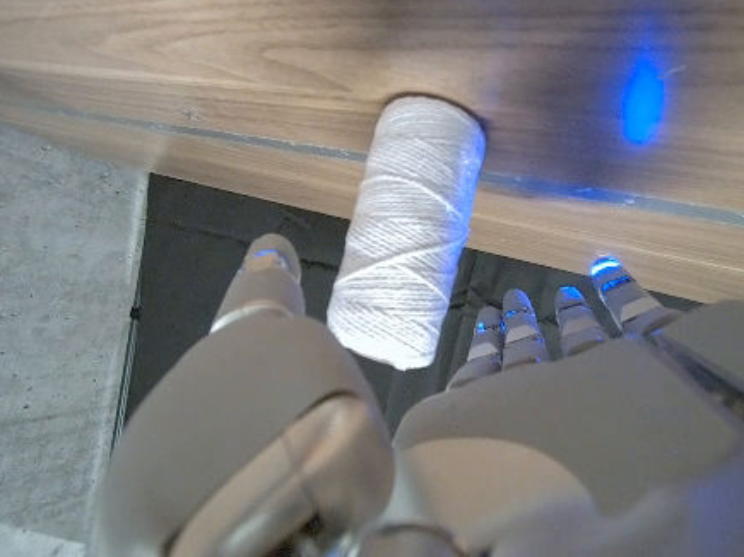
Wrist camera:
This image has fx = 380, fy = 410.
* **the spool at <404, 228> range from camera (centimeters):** 14
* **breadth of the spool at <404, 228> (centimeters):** 5
